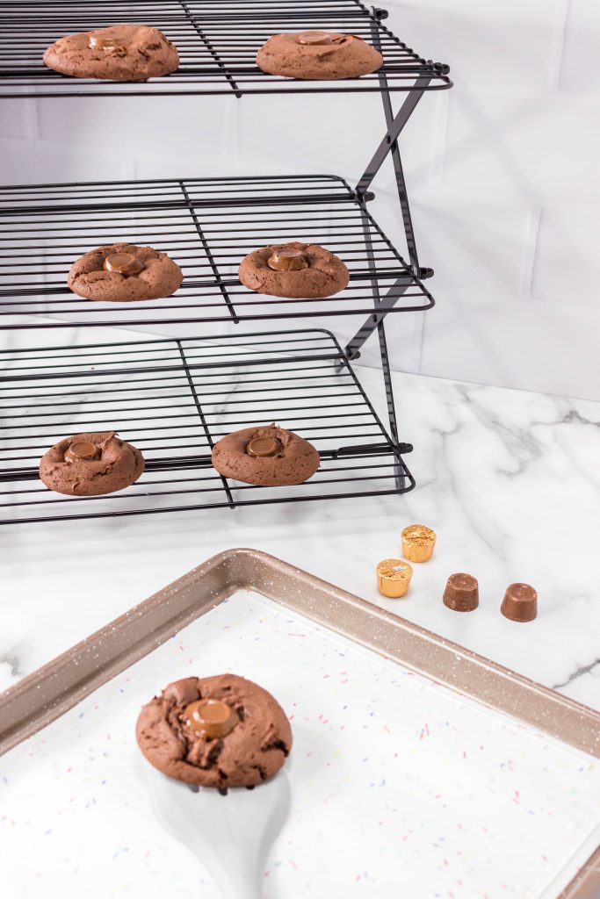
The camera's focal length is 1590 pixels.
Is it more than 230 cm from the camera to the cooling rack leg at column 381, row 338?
No.
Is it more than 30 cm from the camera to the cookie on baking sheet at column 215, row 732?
Yes.
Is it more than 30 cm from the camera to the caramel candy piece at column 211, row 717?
Yes.
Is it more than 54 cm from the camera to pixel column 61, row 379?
Yes.
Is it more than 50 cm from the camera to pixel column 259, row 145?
Yes.
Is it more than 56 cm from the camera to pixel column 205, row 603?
Yes.
